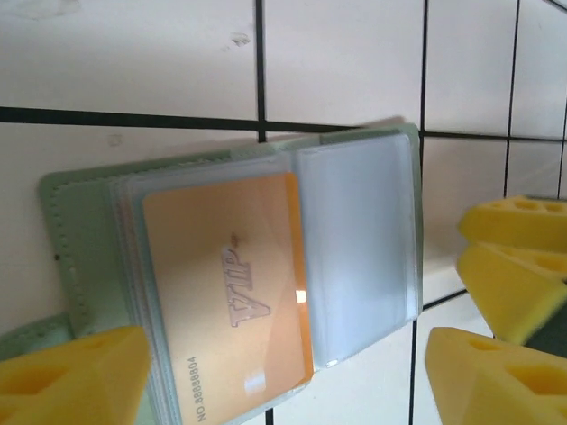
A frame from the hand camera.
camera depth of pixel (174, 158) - 12 centimetres
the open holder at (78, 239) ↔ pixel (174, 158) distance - 4 centimetres
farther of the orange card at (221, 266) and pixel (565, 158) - pixel (565, 158)
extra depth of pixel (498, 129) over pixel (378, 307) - 6 centimetres
